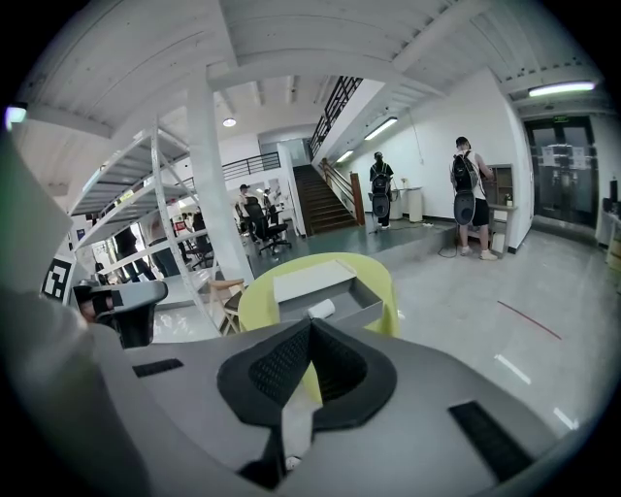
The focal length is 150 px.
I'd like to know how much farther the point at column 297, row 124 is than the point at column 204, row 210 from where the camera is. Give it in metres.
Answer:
4.81
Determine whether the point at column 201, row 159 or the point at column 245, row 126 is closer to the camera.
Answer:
point at column 201, row 159
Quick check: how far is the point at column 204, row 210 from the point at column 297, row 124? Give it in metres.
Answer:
7.42
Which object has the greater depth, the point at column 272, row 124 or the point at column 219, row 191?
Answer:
point at column 272, row 124
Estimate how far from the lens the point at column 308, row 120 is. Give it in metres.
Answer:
5.97
